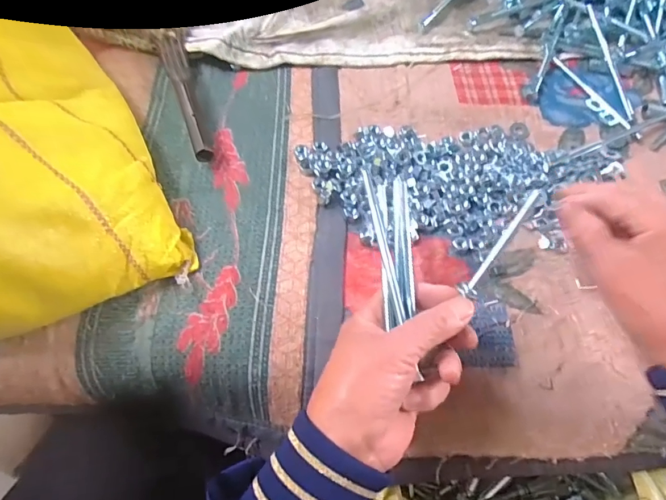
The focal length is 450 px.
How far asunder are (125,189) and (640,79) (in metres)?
0.519

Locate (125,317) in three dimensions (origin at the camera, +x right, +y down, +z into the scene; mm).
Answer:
(-151, 50, 327)

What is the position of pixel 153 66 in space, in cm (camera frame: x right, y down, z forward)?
(-18.8, -19.3, 46.8)

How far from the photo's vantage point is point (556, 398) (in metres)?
0.326

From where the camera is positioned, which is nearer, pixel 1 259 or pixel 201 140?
pixel 1 259

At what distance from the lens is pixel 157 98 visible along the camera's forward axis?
0.451m

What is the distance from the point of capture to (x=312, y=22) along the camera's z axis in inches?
19.92

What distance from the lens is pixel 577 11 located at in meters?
0.506

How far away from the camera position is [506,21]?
0.523 meters

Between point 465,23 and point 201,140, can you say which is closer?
point 201,140

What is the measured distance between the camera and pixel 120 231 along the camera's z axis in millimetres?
320

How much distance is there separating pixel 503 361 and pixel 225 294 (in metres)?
0.210

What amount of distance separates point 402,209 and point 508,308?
0.383 ft

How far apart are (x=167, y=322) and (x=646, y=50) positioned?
54.4 cm

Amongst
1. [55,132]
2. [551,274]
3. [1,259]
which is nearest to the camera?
[1,259]

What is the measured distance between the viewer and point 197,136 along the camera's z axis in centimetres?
39.5

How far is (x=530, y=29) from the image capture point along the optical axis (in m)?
0.515

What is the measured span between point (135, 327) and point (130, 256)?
0.052 m

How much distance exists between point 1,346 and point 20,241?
0.311 feet

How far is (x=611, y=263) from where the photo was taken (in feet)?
0.935

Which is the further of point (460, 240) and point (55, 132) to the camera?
point (460, 240)

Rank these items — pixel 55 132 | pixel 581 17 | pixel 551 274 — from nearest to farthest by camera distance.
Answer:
pixel 55 132
pixel 551 274
pixel 581 17

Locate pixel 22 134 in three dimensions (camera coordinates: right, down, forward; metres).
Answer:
(-0.211, -0.078, 0.303)
